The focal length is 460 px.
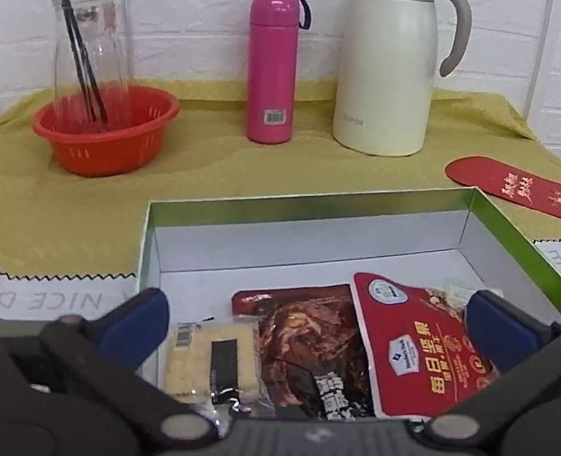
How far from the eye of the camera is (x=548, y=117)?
73.5cm

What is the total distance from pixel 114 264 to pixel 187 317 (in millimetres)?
92

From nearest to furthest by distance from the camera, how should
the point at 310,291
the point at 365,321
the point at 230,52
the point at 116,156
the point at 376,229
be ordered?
the point at 365,321 → the point at 310,291 → the point at 376,229 → the point at 116,156 → the point at 230,52

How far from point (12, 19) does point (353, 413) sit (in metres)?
0.639

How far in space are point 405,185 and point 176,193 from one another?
0.864 feet

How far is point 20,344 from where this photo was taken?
0.300 feet

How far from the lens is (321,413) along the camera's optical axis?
251mm

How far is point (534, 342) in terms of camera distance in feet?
0.316

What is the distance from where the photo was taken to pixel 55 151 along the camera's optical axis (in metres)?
0.488

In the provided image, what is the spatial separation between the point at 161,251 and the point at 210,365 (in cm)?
12.1

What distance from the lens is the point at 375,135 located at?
22.97 inches

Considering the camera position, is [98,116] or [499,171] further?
[499,171]

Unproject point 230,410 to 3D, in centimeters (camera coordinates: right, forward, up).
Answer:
(-3.0, 24.8, -10.4)

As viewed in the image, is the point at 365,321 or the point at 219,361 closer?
the point at 219,361

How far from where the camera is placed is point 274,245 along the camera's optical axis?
0.370 m

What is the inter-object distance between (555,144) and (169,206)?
0.771 m

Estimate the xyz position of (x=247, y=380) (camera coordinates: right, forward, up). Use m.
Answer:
(-0.021, 0.260, -0.090)

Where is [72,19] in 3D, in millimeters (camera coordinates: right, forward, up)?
(-229, 420, 215)

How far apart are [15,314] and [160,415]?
315 mm

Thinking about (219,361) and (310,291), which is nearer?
(219,361)

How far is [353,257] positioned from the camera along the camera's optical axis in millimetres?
391

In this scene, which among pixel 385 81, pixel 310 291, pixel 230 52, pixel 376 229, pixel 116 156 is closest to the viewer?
pixel 310 291

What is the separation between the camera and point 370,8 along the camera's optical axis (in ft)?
1.679
